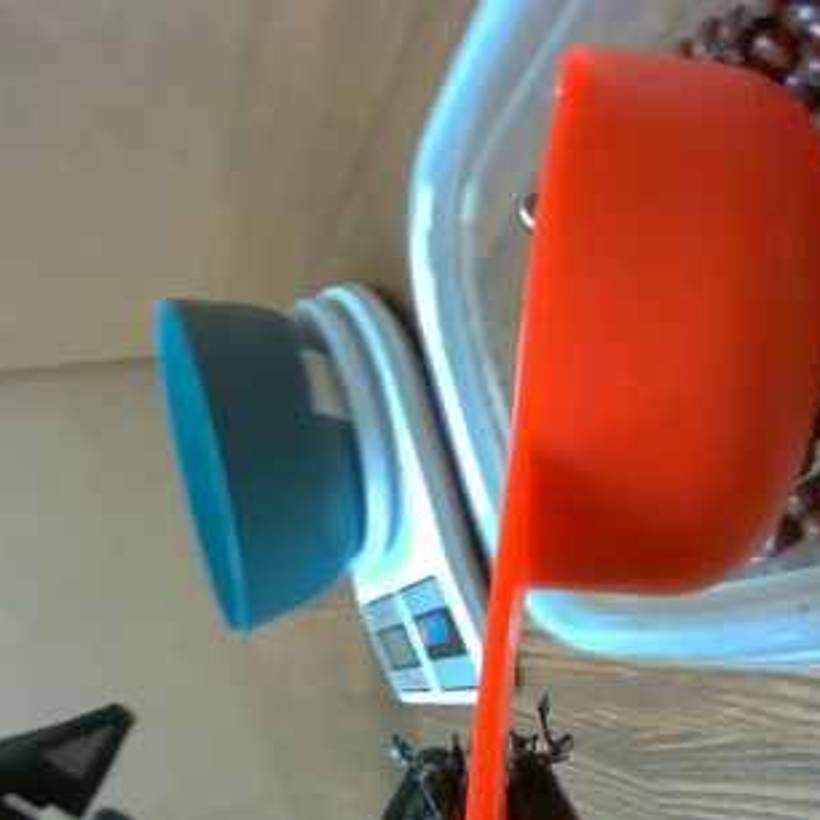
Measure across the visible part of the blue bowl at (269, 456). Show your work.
True size ~ 13.7 cm
Opposite edges: (230, 305), (304, 601)
Size in the image = sqrt((304 - 230)**2 + (601 - 305)**2) = 305 px
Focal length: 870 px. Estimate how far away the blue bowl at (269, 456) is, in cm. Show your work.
Depth = focal length * true size / size in the image = 870 * 13.7 / 305 = 39.1 cm
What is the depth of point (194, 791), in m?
1.11
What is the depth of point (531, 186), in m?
0.18
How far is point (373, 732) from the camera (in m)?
0.64
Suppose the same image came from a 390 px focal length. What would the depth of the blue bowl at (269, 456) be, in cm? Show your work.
Depth = focal length * true size / size in the image = 390 * 13.7 / 305 = 17.5 cm
